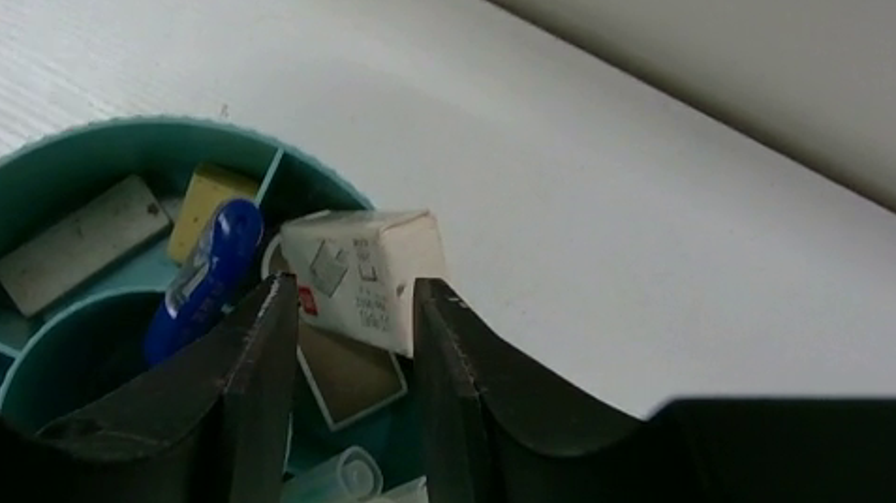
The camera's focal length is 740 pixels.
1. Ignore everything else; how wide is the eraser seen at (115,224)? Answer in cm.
2.0 cm.
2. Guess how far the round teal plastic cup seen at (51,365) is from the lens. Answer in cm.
16.9 cm.
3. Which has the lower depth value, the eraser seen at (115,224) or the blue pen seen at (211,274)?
The blue pen.
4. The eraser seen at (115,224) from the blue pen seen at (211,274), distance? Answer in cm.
11.8 cm.
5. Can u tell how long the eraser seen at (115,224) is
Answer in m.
0.053 m.
